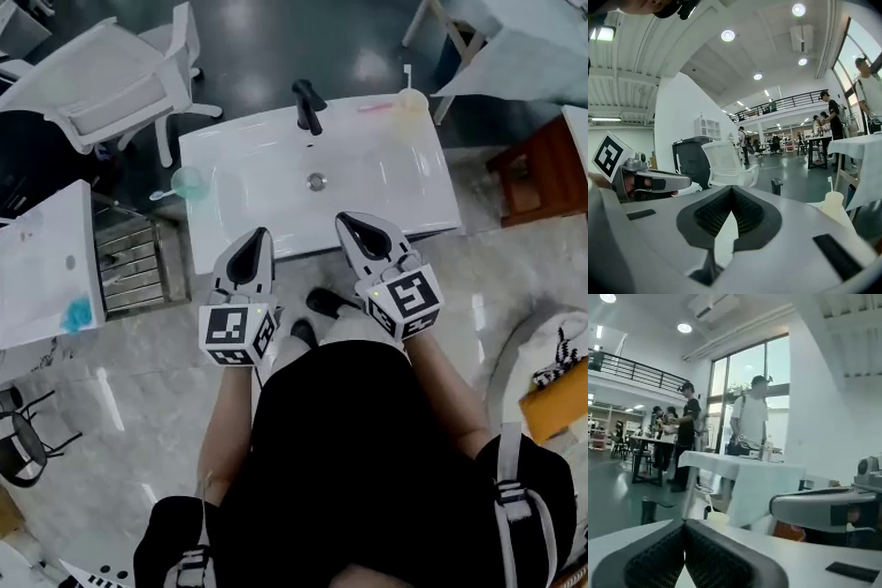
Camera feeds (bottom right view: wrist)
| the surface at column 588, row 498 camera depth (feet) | 4.2 |
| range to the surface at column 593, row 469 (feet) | 7.4 |
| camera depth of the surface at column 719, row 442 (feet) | 19.3 |
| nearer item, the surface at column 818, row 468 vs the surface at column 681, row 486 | surface at column 681, row 486 |
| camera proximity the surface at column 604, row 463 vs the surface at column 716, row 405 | surface at column 604, row 463 |
